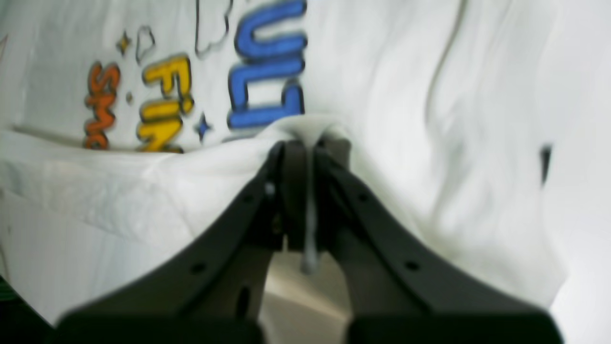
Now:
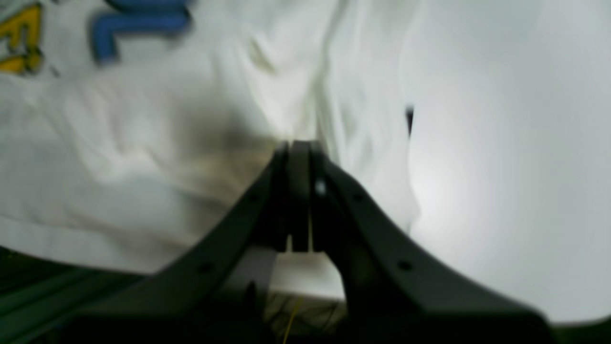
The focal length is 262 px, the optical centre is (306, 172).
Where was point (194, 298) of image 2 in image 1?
on the gripper
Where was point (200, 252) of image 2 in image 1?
on the gripper
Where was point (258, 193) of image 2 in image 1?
on the gripper
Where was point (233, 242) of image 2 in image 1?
on the gripper
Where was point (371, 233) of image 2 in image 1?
on the gripper
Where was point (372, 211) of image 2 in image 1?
on the gripper
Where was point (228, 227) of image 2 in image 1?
on the gripper
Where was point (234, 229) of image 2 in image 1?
on the gripper
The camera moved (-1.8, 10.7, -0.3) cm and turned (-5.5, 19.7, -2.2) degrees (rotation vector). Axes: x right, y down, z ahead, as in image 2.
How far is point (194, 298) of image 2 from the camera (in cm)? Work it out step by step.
Match in image 1: it moves with the camera, so can't triangulate
Depth ≈ 5.1 cm
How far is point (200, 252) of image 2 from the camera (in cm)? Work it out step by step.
Match in image 1: it moves with the camera, so can't triangulate
Depth ≈ 6.4 cm
